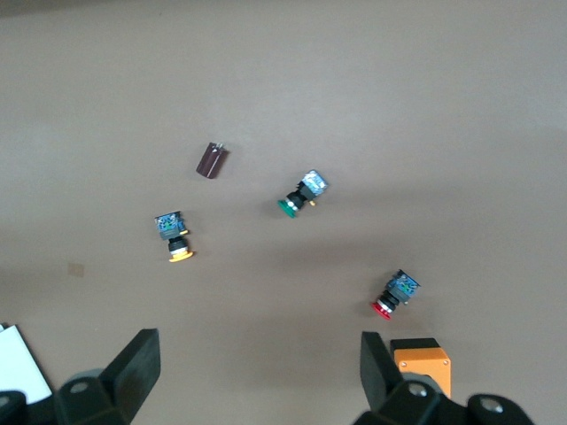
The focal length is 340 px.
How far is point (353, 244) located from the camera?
56.0cm

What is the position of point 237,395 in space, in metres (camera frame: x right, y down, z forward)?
(-0.087, 0.331, 0.622)

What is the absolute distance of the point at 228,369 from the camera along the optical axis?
61.5cm

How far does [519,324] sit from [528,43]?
43.8 centimetres

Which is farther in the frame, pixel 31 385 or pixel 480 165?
pixel 31 385

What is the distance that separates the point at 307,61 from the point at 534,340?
0.59m

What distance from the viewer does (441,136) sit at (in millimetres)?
523

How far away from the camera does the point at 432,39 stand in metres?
0.50

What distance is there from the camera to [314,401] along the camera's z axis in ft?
2.01

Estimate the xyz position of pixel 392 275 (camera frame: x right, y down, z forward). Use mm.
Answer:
(176, 102, 564)

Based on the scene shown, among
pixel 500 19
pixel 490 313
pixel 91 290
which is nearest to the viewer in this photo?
pixel 500 19

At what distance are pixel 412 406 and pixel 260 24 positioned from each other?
544 millimetres

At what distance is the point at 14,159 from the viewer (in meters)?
0.58

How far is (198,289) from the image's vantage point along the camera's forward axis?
0.59 metres

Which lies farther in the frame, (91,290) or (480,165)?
(91,290)

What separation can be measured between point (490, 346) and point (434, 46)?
494mm

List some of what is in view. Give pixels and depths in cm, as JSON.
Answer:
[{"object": "button", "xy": [174, 237], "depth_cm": 55.6}]

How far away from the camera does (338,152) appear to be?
537mm
